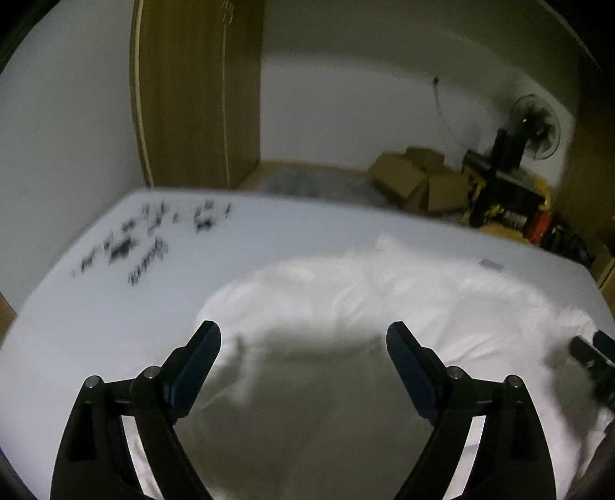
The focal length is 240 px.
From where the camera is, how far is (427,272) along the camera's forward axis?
236 millimetres

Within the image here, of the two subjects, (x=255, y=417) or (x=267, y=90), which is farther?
(x=267, y=90)

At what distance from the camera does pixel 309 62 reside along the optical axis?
1.056 m

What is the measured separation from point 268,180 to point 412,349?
130.8cm

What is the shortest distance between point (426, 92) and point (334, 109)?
1.987ft

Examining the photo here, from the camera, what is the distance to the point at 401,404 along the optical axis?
135 millimetres

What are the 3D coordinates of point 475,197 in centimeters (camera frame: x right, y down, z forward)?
(102.1, -35.1, 108.6)

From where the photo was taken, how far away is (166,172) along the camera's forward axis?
0.627 metres

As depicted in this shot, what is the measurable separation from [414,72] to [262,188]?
1171 millimetres

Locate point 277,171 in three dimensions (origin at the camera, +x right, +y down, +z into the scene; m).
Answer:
(-0.143, -0.533, 1.397)

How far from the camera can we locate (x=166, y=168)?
62.5cm

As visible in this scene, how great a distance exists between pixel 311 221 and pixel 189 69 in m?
0.748

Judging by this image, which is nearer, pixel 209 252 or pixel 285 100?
pixel 209 252

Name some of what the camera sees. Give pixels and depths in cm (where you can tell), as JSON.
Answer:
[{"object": "fan", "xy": [534, 127]}, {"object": "pale blue bed", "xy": [115, 308], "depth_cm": 21.6}, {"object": "wooden wardrobe", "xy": [196, 92], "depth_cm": 65.5}, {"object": "big white puffy garment", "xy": [346, 292]}]

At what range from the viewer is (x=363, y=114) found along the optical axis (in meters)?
1.222

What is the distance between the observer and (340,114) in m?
1.248

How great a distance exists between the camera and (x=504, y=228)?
1.057 metres

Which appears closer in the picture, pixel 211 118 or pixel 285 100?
pixel 211 118
